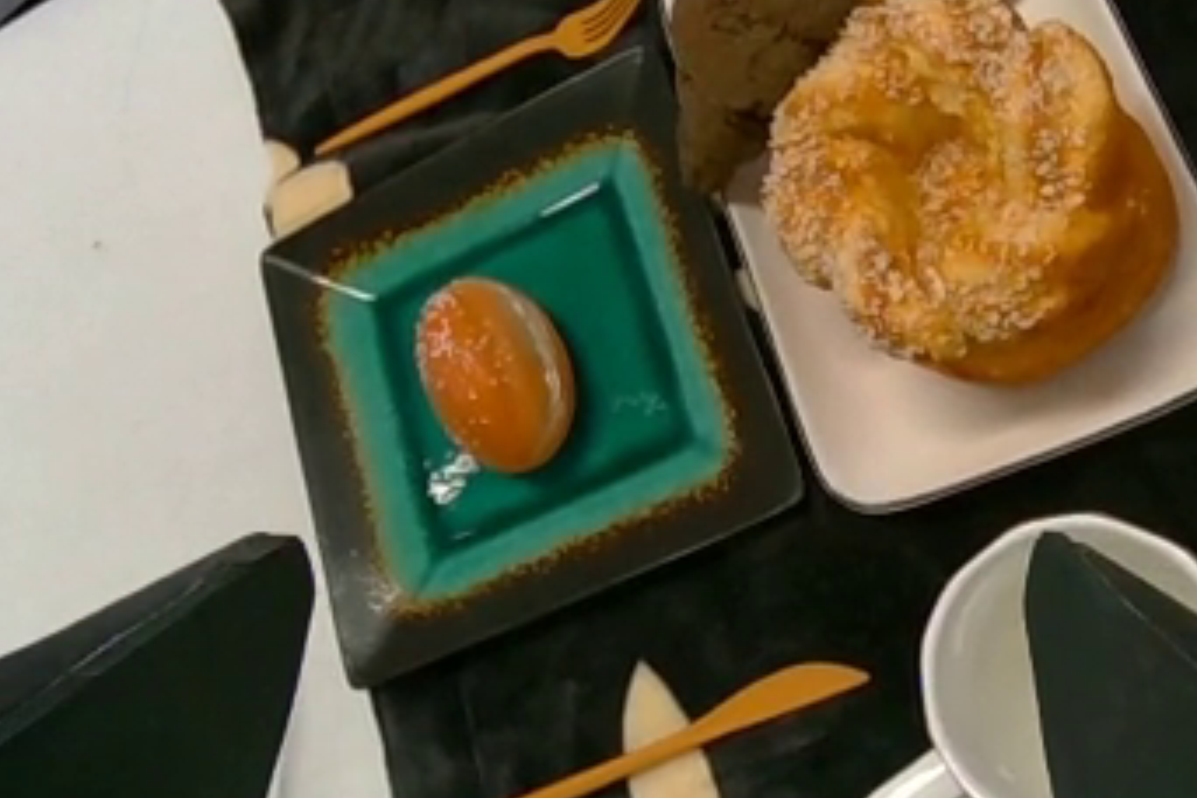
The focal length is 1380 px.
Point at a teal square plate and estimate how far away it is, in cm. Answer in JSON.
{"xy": [561, 201], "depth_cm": 57.3}
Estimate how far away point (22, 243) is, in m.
0.72
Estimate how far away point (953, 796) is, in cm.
36.9
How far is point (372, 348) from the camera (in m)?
0.59
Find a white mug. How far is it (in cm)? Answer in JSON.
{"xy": [981, 708], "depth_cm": 37.1}
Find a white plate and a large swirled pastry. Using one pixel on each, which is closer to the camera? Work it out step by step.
White plate: pixel (897, 432), depth: about 48.5 cm
Large swirled pastry: pixel (967, 187), depth: about 43.2 cm
Comparison: 43.2 < 48.5
Answer: large swirled pastry
